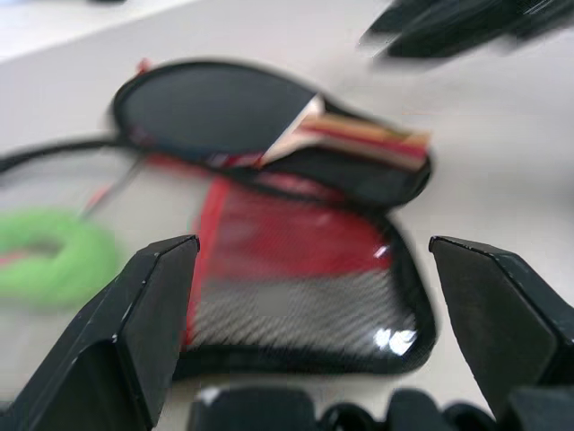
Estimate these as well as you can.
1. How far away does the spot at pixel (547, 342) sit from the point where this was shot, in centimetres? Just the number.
6.0
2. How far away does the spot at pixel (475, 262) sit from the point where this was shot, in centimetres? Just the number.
8.2
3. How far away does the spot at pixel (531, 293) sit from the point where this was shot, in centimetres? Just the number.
6.6
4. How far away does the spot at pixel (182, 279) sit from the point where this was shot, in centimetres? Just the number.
9.0
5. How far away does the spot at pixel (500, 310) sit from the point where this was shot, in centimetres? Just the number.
7.2
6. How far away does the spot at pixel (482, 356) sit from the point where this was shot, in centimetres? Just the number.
7.9
